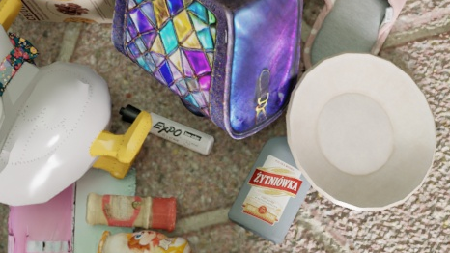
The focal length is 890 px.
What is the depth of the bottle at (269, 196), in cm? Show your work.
Edge pixels: (286, 139), (241, 227)
True span ≈ 11.7 cm
Apparent span = √((286 − 241)² + (227 − 139)²) = 99 px
Distance from the camera = focal length × true span / apparent span = 890 × 11.7 / 99 = 105.2 cm
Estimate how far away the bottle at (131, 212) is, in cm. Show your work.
Edge pixels: (86, 209), (176, 215)
True span ≈ 10.9 cm
Apparent span = √((176 − 86)² + (215 − 209)²) = 90 px
Distance from the camera = focal length × true span / apparent span = 890 × 10.9 / 90 = 107.8 cm
